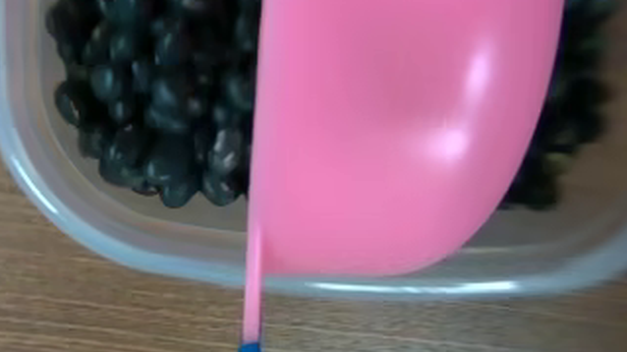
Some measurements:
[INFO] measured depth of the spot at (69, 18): 13.8 cm
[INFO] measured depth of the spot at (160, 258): 12.6 cm
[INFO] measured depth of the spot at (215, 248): 13.2 cm
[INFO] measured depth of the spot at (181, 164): 14.0 cm
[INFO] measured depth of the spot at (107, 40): 13.8 cm
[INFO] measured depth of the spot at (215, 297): 21.0 cm
